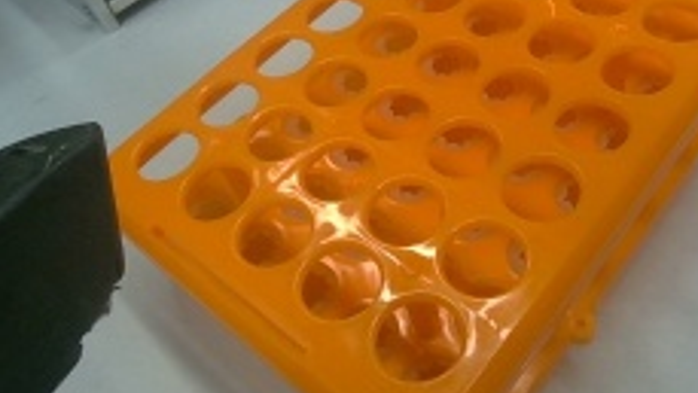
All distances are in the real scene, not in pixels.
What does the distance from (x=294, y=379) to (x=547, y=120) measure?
0.279 feet

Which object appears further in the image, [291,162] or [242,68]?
[242,68]

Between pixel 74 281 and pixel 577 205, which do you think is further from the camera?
pixel 577 205

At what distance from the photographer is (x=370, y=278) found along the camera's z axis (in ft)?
0.492

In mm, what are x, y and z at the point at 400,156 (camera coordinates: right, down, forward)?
(13, -10, 165)

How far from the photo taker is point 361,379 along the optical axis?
0.133 meters

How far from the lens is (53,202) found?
7.7 centimetres

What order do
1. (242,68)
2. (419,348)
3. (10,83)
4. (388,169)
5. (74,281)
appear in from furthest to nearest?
(10,83) > (242,68) > (388,169) > (419,348) > (74,281)

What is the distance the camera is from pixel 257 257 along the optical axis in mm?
162

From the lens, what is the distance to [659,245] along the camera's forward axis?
0.614ft

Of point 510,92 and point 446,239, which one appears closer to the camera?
point 446,239

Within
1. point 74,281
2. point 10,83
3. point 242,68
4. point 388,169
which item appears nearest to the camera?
point 74,281

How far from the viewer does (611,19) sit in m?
0.176

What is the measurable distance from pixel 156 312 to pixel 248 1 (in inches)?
6.09

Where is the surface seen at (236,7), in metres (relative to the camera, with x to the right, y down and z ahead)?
(-0.051, -0.087, 0.302)

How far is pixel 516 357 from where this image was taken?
134 millimetres

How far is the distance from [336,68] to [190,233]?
6.4 centimetres

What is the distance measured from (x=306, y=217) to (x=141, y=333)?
0.080 metres

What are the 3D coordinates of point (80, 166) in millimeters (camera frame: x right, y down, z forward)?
(-32, -4, 82)

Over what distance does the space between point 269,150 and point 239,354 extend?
6.2 centimetres

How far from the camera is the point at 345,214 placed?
159 millimetres

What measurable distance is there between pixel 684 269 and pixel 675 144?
4.6 cm

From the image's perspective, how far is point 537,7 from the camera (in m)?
0.185
